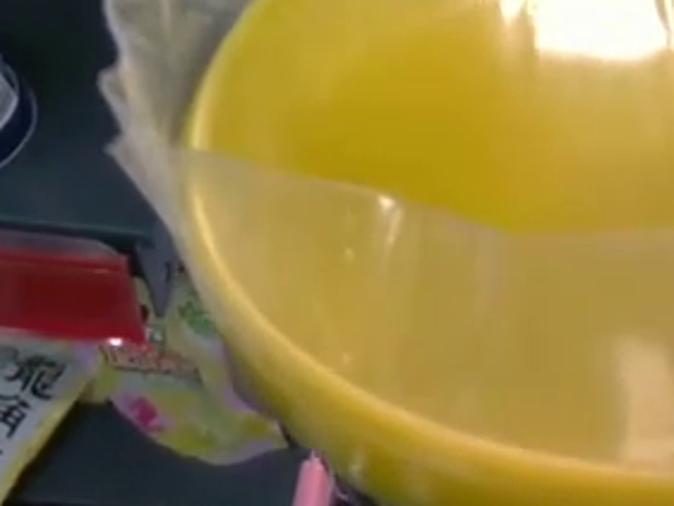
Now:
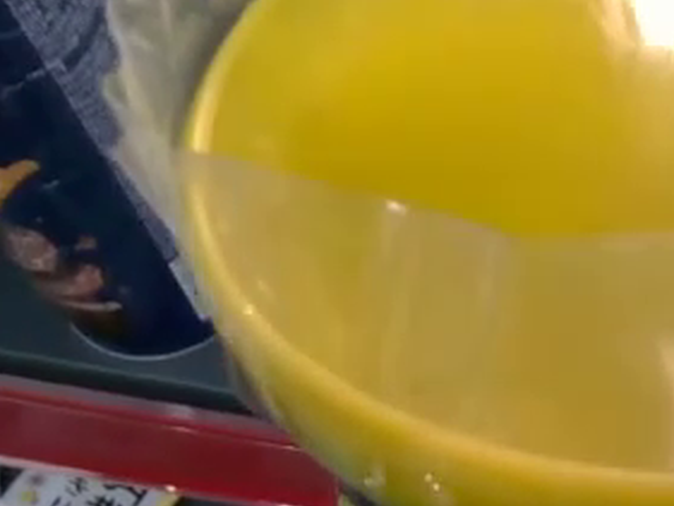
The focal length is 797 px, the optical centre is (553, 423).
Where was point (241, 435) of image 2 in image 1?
[33, 262]
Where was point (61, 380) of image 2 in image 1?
out of view
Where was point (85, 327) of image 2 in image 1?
out of view
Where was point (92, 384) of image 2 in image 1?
out of view
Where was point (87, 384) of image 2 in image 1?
out of view
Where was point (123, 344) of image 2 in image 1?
out of view
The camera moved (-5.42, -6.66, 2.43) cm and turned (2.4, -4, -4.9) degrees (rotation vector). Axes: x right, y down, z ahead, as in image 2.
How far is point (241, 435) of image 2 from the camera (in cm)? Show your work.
Match in image 1: (33, 262)
Lens distortion: small
Without the rotation = (33, 262) rotated by (-2.4, 4, 4.9) degrees = (126, 263)
Disparity in y = 263 - 435 = -172 px
Pixels from centre = 263 - 423 = -160 px
Depth = (focal length * move down - pixels from centre * move ahead) / disparity = (797 * (-6.66) - (-160) * 2.43) / (-172) = (-5308.02 - (-388.8)) / (-172) = -4919.22 / (-172) = 28.6 cm
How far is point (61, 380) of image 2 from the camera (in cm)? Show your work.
Match in image 1: out of view, so can't triangulate
Depth by eye: about 28.0 cm
